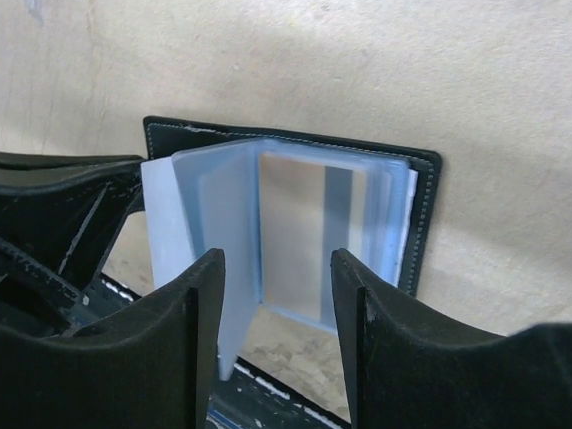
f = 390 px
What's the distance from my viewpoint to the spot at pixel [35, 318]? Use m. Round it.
0.16m.
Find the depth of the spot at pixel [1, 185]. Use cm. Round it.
14cm.
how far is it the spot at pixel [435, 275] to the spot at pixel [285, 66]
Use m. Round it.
0.12m.
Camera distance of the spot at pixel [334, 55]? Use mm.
167mm.
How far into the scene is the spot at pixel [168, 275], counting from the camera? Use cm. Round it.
17cm.
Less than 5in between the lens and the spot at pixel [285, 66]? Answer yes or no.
No.
